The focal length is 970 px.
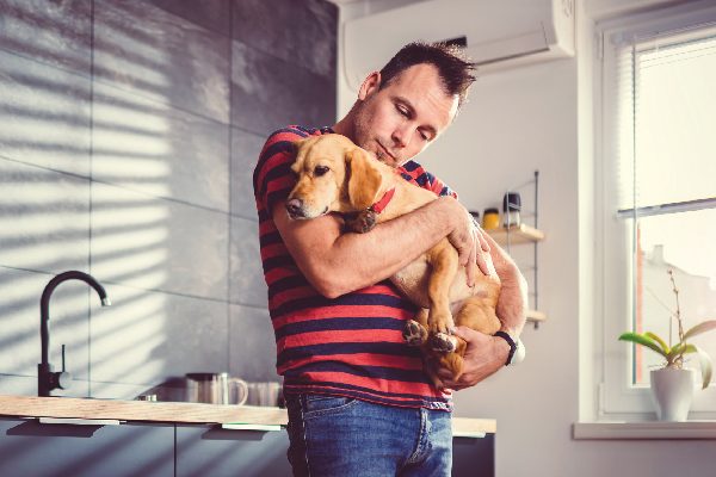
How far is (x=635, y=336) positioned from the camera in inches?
133

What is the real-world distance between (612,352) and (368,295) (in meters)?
2.45

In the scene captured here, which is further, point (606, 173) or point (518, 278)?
point (606, 173)

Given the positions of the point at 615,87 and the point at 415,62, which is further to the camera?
the point at 615,87

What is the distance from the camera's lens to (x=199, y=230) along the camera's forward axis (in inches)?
139

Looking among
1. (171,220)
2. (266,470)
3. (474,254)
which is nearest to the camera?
(474,254)

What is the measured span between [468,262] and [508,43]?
2391 millimetres

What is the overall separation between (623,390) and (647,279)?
0.41 meters

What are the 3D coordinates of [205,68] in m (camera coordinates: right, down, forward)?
(-0.57, -0.63, 3.62)

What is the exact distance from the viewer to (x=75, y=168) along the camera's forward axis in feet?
10.1

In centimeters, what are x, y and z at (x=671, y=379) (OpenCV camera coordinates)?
(105, 48, 327)

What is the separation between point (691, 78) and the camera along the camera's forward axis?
3564 millimetres

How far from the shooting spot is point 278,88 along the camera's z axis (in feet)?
13.0

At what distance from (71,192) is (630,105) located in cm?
207

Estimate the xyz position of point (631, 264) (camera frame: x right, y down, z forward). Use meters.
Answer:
(1.01, 0.09, 3.60)

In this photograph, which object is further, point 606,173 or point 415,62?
point 606,173

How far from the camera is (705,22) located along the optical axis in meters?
3.55

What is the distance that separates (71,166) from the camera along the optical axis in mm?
3059

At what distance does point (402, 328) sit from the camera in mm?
1366

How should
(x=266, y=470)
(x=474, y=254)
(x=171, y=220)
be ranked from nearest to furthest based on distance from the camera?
(x=474, y=254)
(x=266, y=470)
(x=171, y=220)

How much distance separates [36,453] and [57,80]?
4.51 feet

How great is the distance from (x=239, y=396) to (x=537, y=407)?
110cm

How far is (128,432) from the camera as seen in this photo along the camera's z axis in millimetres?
2293
